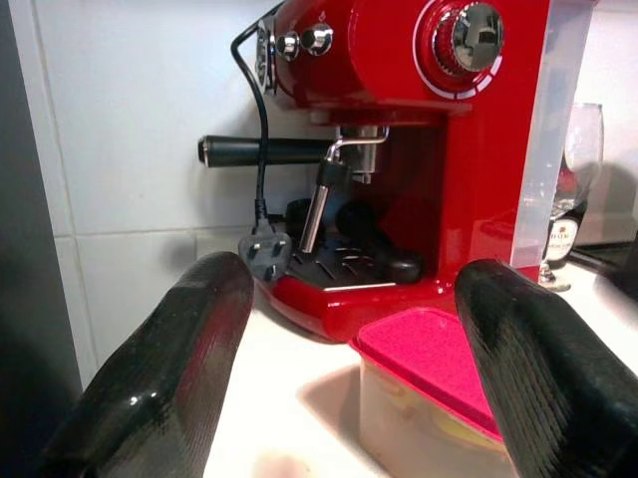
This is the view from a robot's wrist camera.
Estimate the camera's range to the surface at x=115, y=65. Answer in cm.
45.6

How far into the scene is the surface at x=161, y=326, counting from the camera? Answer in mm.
67

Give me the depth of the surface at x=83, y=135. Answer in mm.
466

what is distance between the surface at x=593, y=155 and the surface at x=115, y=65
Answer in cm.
58.7

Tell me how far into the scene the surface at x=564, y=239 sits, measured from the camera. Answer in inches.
19.8

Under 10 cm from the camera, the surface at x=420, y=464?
no

